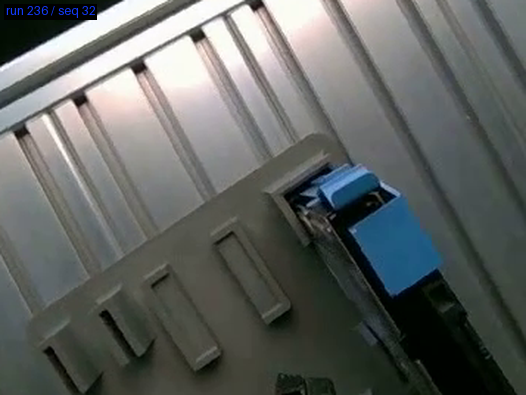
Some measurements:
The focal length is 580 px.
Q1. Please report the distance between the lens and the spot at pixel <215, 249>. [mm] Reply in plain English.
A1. The depth at the spot at pixel <215, 249> is 337 millimeters.

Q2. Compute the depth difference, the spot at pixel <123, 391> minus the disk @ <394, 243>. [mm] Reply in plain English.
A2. The additional distance from the camera to the spot at pixel <123, 391>, beyond the disk @ <394, 243>, is 153 millimeters.

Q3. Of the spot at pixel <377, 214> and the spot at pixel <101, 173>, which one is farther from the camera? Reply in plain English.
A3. Depth comparison of the spot at pixel <101, 173> and the spot at pixel <377, 214>: the farther is the spot at pixel <101, 173>.

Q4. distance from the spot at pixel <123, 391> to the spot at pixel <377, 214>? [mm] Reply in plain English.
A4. The direct distance between the spot at pixel <123, 391> and the spot at pixel <377, 214> works out to 219 millimeters.

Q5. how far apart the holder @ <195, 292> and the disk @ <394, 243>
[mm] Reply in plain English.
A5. The Euclidean distance from the holder @ <195, 292> to the disk @ <394, 243> measures 174 millimeters.

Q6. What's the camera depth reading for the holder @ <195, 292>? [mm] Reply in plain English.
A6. The holder @ <195, 292> is at a depth of 337 millimeters.

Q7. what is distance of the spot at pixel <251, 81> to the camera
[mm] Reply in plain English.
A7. The estimated depth of the spot at pixel <251, 81> from the camera is 342 millimeters.

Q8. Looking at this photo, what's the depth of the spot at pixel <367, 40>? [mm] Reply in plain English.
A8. Relative to the camera, the spot at pixel <367, 40> sits at a depth of 342 millimeters.

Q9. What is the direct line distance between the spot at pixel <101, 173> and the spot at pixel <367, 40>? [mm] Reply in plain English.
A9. The spot at pixel <101, 173> and the spot at pixel <367, 40> are 177 millimeters apart.

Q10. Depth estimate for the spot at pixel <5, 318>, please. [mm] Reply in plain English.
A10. From where the picture was taken, the spot at pixel <5, 318> is about 344 millimeters away.

